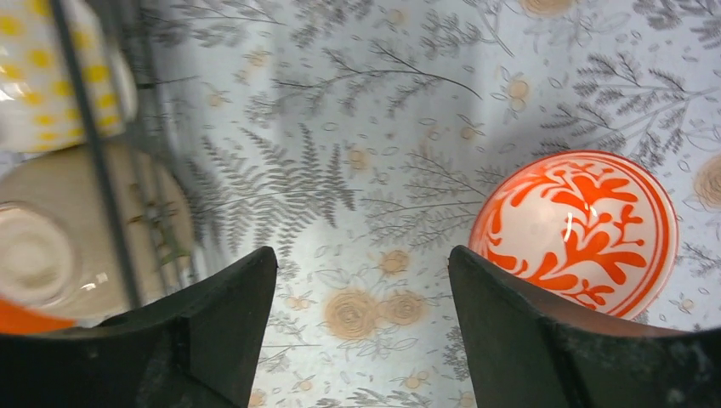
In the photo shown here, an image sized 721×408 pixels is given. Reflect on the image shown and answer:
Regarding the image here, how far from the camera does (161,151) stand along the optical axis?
0.267 m

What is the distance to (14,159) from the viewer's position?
0.275 m

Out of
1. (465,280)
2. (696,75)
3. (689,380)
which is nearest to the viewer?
(689,380)

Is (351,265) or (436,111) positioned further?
(351,265)

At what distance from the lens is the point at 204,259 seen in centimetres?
28.6

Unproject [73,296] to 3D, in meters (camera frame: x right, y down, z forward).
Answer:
(-0.159, 0.048, 0.199)

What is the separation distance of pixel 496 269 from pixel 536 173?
0.437 ft

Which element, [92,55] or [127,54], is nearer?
[92,55]

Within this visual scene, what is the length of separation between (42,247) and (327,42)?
0.204 m

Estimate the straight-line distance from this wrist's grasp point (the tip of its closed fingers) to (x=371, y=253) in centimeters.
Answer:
12.8

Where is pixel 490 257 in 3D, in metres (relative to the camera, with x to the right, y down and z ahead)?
(0.084, 0.033, 0.245)

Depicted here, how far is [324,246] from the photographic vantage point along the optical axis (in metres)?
0.277

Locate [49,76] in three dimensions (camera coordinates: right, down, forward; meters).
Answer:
(-0.145, -0.061, 0.167)

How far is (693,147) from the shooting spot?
246 millimetres

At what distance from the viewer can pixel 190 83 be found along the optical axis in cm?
25.4

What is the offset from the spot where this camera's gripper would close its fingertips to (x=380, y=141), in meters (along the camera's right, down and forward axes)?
(0.012, -0.065, 0.107)

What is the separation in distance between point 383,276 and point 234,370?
185 mm

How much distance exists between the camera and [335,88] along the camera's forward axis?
9.84 inches

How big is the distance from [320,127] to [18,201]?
0.173m

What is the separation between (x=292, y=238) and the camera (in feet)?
0.908

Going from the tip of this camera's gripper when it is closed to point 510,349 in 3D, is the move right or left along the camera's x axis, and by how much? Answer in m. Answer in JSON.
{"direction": "right", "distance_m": 0.036}

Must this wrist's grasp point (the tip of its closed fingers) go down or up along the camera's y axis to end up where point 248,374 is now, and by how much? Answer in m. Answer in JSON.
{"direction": "down", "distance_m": 0.034}

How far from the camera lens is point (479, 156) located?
10.05 inches

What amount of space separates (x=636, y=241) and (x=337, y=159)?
0.644 feet

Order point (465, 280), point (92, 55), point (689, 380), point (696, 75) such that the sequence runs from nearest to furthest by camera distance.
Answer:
point (689, 380), point (465, 280), point (92, 55), point (696, 75)

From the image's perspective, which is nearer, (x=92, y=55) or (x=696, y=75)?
(x=92, y=55)

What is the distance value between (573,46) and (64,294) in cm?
33.9
